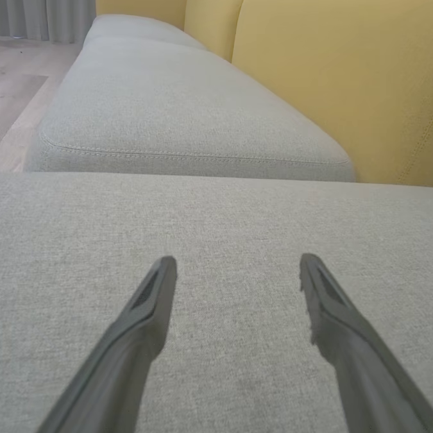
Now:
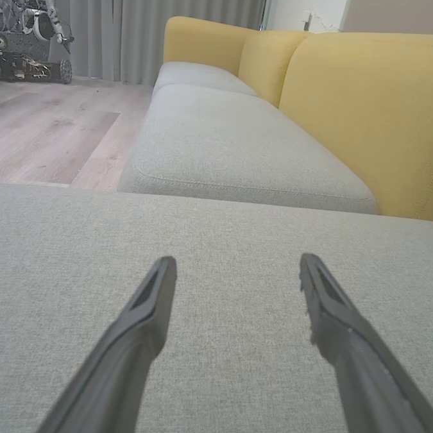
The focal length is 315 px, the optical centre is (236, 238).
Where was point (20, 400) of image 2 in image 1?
out of view
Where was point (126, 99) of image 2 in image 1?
[56, 61]
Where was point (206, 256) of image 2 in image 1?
[128, 278]
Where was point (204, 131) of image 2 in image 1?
[140, 85]
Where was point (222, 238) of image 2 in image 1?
[157, 240]
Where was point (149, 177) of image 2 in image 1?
[62, 147]
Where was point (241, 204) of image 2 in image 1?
[189, 180]
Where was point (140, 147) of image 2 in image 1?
[51, 109]
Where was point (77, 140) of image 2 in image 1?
out of view
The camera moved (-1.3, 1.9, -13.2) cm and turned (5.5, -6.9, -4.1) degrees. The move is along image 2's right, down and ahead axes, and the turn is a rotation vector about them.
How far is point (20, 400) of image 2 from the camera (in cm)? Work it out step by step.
Match in image 1: out of view, so can't triangulate
Depth by eye ≈ 17.9 cm
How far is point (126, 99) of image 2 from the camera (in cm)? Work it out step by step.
Match in image 1: (56, 61)
Lens distortion: too large to triangulate
Depth by eye ≈ 261.4 cm
